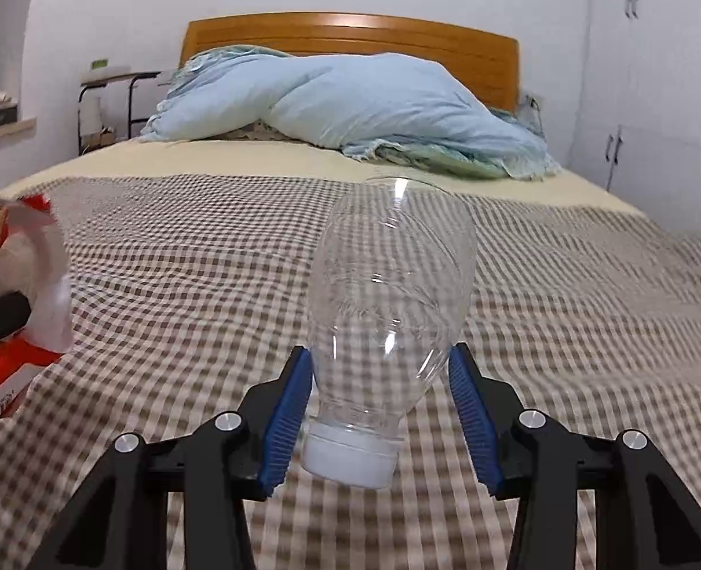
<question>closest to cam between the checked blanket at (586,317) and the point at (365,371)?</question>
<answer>The point at (365,371)</answer>
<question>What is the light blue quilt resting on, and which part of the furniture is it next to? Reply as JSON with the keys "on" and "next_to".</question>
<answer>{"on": "bed", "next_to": "headboard"}</answer>
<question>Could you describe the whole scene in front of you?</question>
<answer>I'm facing a bed in a bedroom with white walls, with white cupboards on the right and a small table on the left. A clear, empty bottle is upside down between my two gripper fingers, above a brown and white checked cover. Part of a red and white item shows at the left edge, and bunched-up blue bedding lies at the far end of the bed.</answer>
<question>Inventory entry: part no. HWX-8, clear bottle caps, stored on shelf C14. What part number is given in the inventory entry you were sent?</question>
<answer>The part number is HWX-8.</answer>
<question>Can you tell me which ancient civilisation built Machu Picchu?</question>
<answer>The Inca</answer>
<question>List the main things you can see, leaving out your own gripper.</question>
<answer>Bottle, bed, checked cover, blue quilt, headboard, cupboards, small table, red and white item</answer>
